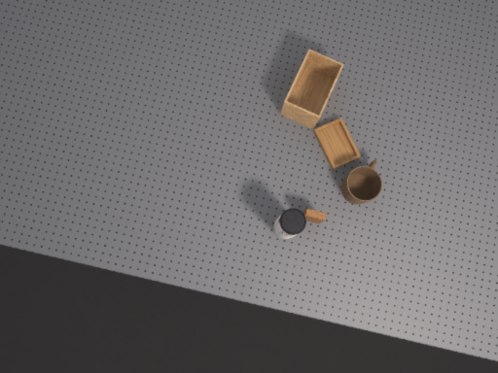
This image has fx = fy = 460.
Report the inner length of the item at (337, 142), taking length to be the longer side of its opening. approx. 8.8 cm
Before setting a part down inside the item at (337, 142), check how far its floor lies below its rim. approx. 1.1 cm
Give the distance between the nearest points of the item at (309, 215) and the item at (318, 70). approx. 19.9 cm
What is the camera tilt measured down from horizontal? approx. 80 deg
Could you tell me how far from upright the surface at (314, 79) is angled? approx. 90 deg
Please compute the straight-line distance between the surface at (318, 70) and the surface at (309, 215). approx. 36.0 cm
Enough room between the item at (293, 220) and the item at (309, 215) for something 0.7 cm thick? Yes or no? yes
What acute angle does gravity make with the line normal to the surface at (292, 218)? approx. 0 deg
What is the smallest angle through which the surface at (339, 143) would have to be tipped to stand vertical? approx. 90 deg
